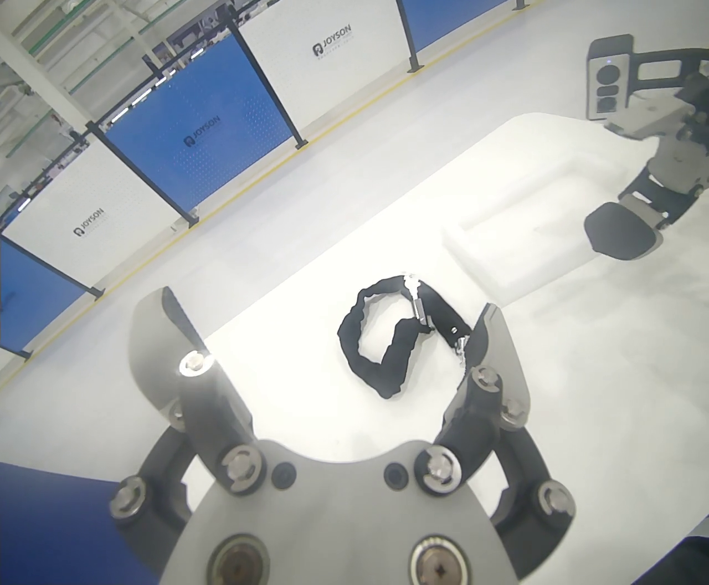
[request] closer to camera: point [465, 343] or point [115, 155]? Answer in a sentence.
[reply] Of point [465, 343] and point [115, 155], the one in front from the camera's view is point [465, 343].
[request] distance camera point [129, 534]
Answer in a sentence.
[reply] Relative to the camera, point [129, 534] sits at a depth of 0.2 feet.
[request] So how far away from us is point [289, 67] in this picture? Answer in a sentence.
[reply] Looking through the camera, point [289, 67] is about 7.8 feet away.
